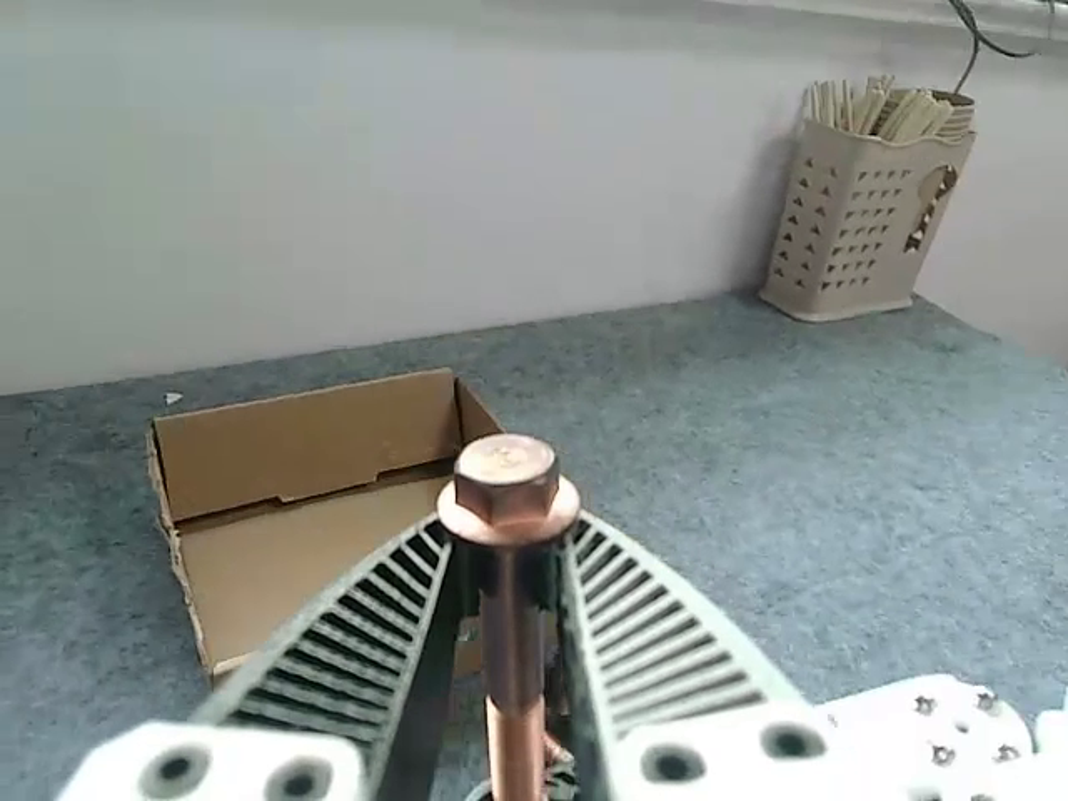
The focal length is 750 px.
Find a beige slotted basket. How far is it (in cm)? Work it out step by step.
Position in the image: (865, 199)
Edge pixels: (841, 318), (886, 143)
Size in the image = √((886 - 841)² + (318 - 143)²) = 181 px
True size ≈ 15.2 cm
Distance = focal length × true size / size in the image = 750 × 15.2 / 181 = 63.0 cm
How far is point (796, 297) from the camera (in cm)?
65.8
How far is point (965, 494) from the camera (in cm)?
45.7
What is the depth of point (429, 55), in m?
0.455
